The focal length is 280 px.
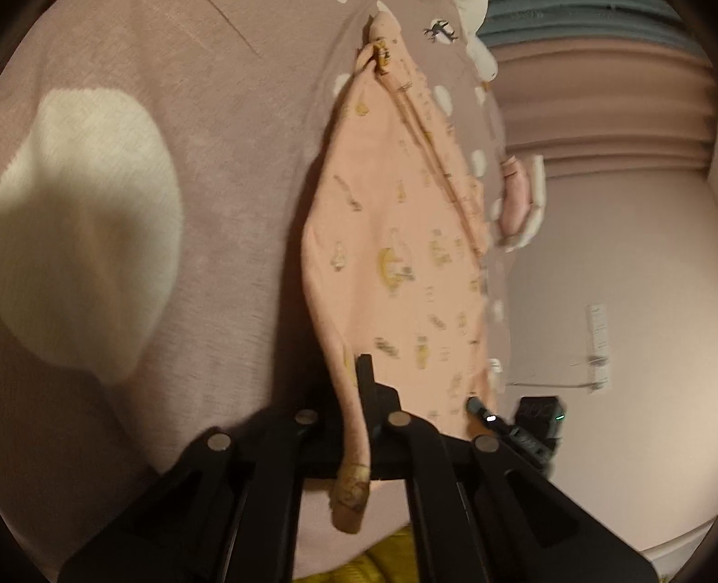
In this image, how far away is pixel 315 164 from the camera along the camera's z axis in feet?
0.388

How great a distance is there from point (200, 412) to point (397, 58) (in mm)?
313

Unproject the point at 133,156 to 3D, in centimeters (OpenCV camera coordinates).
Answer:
(-6.0, -3.6, 5.1)

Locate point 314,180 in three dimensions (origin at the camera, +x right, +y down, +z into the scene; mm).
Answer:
(-20, -49, 117)

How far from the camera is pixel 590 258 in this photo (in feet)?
3.437

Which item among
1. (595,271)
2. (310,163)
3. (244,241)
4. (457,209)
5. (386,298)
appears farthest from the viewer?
(595,271)

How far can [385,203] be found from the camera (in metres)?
0.169

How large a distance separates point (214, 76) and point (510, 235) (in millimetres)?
820

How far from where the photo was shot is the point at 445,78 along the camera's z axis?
405 millimetres

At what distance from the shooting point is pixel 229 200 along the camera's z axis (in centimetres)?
8.1

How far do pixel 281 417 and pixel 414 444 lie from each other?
0.041 metres

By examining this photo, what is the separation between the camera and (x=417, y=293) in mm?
200

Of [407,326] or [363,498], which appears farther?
[407,326]

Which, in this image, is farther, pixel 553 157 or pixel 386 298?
pixel 553 157

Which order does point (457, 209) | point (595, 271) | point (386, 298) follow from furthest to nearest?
point (595, 271), point (457, 209), point (386, 298)

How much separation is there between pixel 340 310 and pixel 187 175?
81mm

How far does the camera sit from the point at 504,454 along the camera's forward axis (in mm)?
61

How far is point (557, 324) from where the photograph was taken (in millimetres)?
1037

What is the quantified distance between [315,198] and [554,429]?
0.379 meters

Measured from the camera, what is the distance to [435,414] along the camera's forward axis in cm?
21.9

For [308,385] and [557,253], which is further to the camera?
[557,253]

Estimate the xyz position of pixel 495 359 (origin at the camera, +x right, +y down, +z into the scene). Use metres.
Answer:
(0.308, 0.153, 0.569)

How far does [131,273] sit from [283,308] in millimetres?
54
